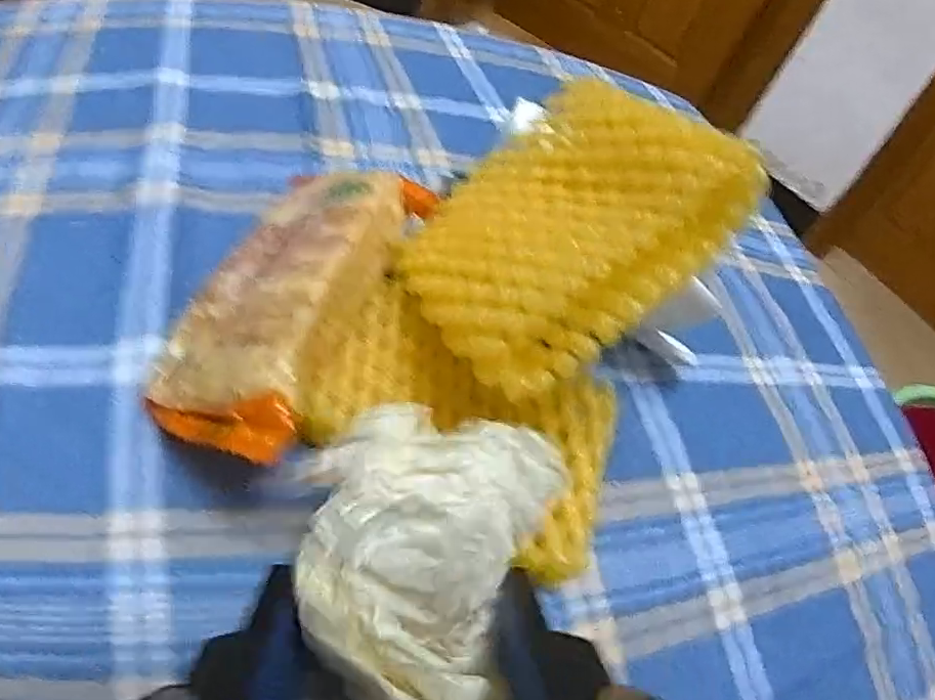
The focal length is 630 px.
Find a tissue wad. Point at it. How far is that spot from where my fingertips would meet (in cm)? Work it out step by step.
Where the fingertips would meet: pixel (405, 586), depth ≈ 13.1 cm
Tissue wad: pixel (424, 554), depth ≈ 10.2 cm
Ahead = object depth - fingertip depth = 10.2 - 13.1 = -2.9 cm
Right of the fingertips ≈ 0.3 cm
Down from the fingertips ≈ -1.3 cm
Distance = √(ahead² + right² + down²) = √((-2.9)² + 0.3² + (-1.3)²) = 3.2 cm
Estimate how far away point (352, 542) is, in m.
0.105
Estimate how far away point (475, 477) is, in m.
0.107
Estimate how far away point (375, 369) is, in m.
0.149
